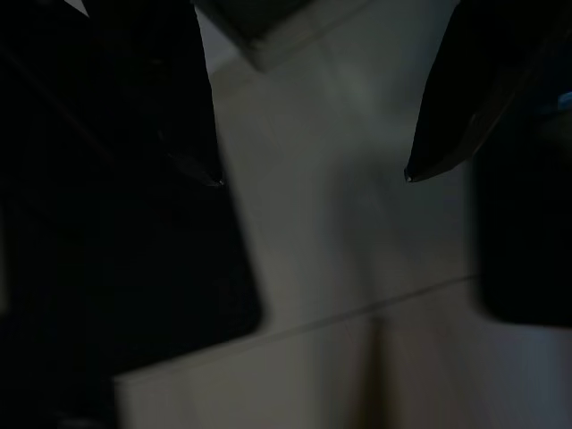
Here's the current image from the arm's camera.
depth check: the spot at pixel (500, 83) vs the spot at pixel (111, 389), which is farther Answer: the spot at pixel (111, 389)
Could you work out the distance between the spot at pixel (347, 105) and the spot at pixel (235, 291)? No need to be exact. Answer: 510mm
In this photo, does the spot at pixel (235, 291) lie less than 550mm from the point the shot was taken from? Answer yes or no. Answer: no
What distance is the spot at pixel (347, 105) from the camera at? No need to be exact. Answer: 819mm
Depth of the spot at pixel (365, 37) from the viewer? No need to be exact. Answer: 804mm
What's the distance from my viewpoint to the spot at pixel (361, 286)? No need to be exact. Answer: 807mm
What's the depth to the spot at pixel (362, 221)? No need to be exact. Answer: 813mm
